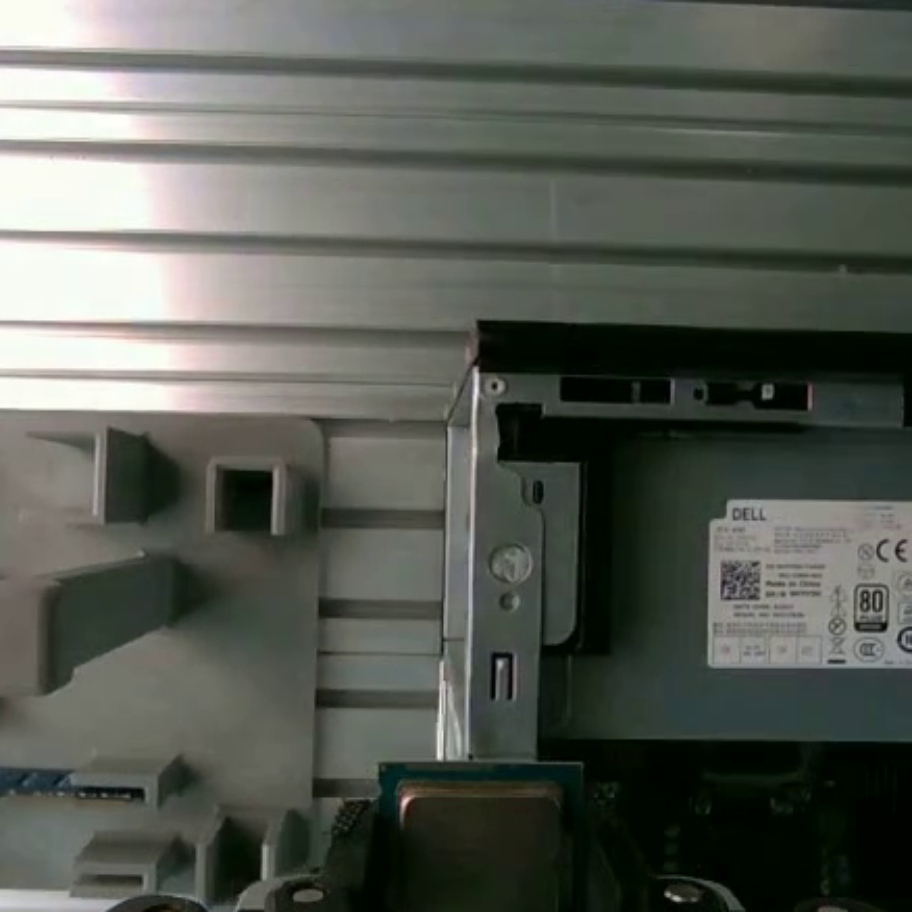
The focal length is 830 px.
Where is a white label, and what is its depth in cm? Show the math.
Position in the image: (817, 581)
Opposite edges: (857, 502), (857, 665)
Size in pixels = 665 − 502 = 163 px
Real size ≈ 4.1 cm
Distance from the camera = focal length × real size ÷ size in pixels = 830 × 4.1 ÷ 163 = 20.9 cm
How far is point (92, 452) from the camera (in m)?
0.35
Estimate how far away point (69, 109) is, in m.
0.36
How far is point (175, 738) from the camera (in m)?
0.36
